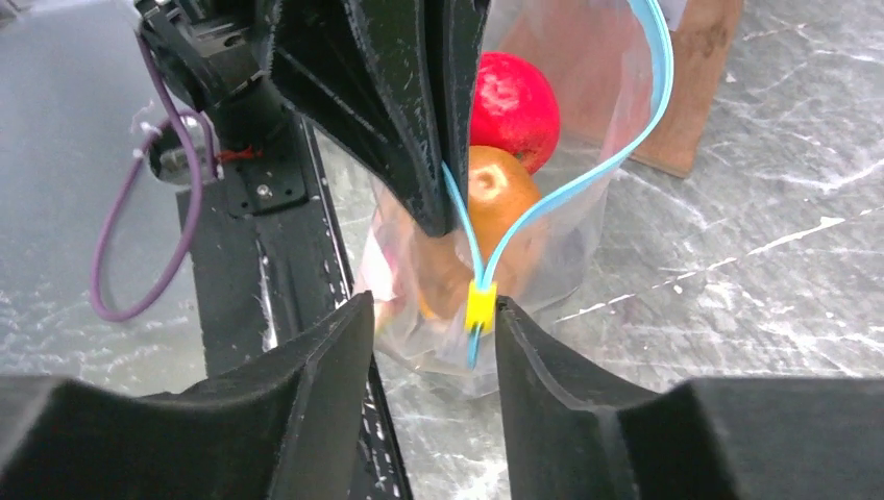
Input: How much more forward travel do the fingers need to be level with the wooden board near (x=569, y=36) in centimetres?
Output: 40.3
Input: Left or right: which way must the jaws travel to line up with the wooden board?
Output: right
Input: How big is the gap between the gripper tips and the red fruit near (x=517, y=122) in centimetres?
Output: 11.6
